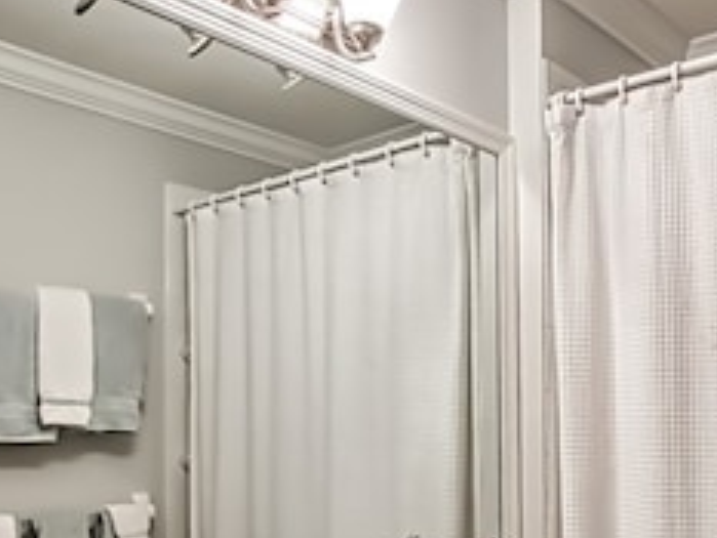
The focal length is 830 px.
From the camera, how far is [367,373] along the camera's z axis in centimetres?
182

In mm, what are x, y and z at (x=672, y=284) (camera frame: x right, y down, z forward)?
(695, 35, 1763)

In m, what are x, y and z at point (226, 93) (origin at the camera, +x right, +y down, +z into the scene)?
(-0.22, -0.29, 1.59)

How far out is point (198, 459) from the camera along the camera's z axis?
1475mm

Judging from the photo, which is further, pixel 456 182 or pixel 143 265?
pixel 456 182

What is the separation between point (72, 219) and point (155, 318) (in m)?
0.19

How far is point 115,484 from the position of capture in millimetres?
1371

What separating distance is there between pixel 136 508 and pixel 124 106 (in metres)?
0.65

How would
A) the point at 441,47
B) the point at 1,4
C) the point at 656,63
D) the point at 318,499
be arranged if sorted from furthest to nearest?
the point at 656,63
the point at 441,47
the point at 318,499
the point at 1,4

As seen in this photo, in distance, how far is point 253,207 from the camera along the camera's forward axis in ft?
5.32

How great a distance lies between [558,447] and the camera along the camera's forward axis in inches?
75.0

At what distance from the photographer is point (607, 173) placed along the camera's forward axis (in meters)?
1.92

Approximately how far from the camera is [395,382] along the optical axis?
1.85m

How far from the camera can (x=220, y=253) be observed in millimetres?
1548

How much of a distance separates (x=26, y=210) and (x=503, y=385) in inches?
43.4

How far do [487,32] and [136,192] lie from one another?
3.36 ft

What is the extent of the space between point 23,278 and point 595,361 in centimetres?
118

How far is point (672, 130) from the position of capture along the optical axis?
1829 mm

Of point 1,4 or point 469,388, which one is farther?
point 469,388

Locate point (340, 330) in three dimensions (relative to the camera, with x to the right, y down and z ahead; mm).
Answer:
(-30, 141, 1802)

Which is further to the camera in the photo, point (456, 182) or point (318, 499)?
point (456, 182)

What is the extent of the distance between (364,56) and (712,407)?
3.30 ft

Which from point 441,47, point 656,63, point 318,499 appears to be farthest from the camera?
point 656,63
